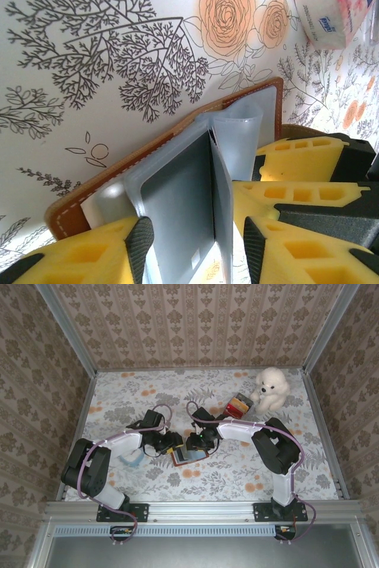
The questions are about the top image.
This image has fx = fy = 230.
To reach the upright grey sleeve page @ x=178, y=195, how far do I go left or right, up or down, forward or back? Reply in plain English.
For the tool tip to get to the upright grey sleeve page @ x=178, y=195, move it 0.8 centimeters left, 0.0 centimeters up and 1.9 centimeters forward.
